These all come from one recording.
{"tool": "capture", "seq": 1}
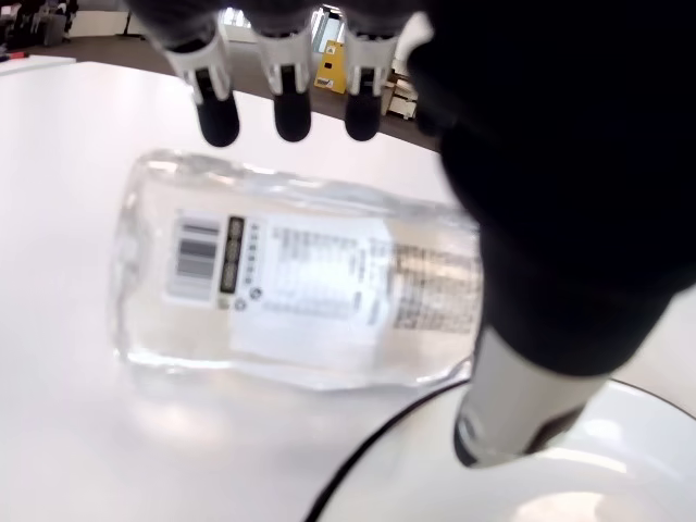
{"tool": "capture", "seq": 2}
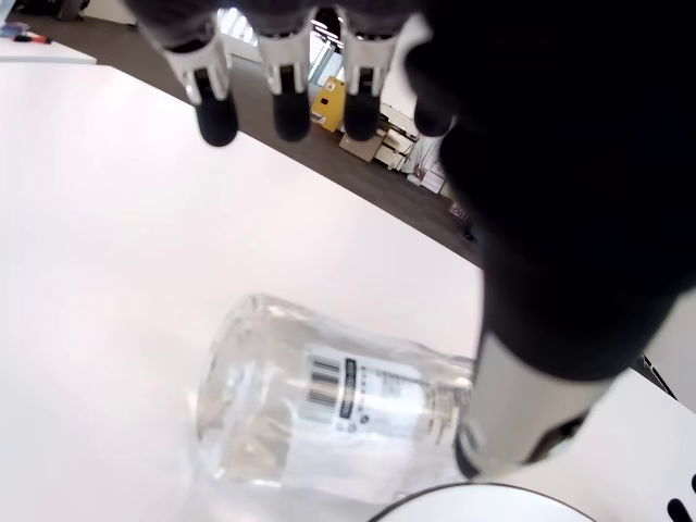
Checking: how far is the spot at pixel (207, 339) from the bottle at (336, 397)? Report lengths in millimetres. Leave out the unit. 102
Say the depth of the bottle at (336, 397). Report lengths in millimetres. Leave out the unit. 114
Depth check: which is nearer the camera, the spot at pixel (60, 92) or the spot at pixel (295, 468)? spot at pixel (295, 468)
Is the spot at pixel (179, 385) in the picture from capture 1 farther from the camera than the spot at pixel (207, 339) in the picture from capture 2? No
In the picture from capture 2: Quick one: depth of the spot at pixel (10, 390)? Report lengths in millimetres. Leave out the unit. 108
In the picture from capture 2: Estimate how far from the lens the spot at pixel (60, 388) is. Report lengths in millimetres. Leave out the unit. 124
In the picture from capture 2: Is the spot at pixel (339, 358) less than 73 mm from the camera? No
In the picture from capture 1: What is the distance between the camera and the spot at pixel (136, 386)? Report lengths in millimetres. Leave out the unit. 115
